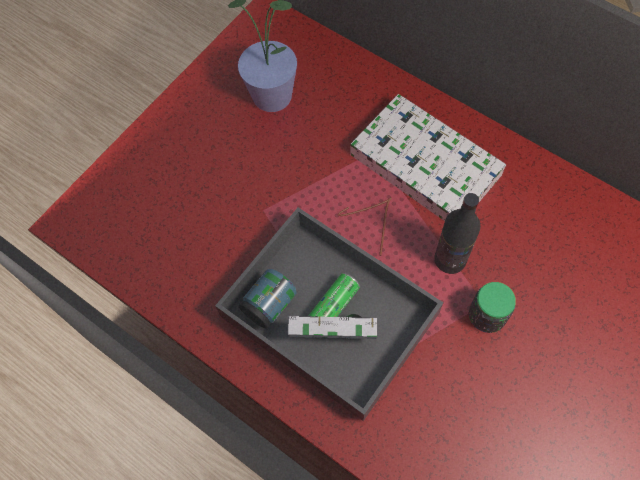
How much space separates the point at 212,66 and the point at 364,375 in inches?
36.81

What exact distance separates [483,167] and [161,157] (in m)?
0.805

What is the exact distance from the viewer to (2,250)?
3.935 ft

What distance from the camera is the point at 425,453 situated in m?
1.504

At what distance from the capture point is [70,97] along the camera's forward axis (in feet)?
9.155

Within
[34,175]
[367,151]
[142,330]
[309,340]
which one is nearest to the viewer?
[309,340]

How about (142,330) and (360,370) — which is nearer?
(360,370)

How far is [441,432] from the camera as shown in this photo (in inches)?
59.86

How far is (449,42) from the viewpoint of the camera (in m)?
1.732

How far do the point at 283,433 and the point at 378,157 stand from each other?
0.980m

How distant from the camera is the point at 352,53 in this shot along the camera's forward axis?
194.2 cm

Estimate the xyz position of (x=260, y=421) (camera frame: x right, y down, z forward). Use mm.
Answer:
(-187, 572, 2253)

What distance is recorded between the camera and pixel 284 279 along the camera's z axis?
1580 millimetres

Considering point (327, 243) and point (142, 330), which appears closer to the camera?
point (327, 243)

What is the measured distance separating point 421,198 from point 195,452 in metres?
1.106

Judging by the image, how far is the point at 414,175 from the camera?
67.63 inches

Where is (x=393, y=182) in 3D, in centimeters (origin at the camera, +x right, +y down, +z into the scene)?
(18.1, -14.1, 175.8)
